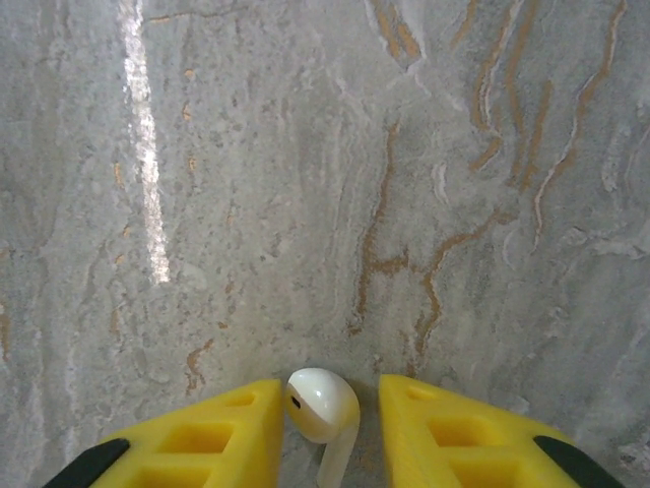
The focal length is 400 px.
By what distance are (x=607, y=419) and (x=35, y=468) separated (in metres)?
0.145

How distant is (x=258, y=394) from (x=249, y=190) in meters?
0.043

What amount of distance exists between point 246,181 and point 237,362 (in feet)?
0.141

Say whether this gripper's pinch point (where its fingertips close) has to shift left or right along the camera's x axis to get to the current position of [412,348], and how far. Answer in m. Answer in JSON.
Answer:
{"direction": "right", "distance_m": 0.019}

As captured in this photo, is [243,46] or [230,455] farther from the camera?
[243,46]

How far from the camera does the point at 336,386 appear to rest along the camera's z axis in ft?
0.295

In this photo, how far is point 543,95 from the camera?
0.081 metres

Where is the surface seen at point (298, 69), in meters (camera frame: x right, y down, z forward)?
(-0.006, -0.036, 0.081)

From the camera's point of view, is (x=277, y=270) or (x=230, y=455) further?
(x=277, y=270)

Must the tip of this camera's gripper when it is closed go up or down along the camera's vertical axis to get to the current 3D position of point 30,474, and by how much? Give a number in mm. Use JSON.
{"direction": "down", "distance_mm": 25}

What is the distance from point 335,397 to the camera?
88mm

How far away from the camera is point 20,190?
88 mm

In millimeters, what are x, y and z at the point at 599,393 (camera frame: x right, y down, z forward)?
(65, 36, 93)

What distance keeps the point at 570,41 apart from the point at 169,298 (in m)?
0.102

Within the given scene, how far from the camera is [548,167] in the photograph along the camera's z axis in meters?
0.083

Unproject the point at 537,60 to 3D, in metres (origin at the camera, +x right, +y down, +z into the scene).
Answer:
(0.043, -0.037, 0.079)

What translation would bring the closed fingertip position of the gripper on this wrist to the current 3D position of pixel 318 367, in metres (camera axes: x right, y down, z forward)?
(-0.003, -0.006, 0.001)

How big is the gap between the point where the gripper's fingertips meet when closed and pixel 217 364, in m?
0.028

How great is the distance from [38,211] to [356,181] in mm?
72

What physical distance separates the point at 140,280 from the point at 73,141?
3.3 cm

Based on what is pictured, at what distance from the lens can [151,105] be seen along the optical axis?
84mm

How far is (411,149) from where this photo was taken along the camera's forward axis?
0.275ft

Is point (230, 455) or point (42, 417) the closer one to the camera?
point (230, 455)

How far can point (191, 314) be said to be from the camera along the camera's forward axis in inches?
3.65

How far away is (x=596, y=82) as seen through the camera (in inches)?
3.15
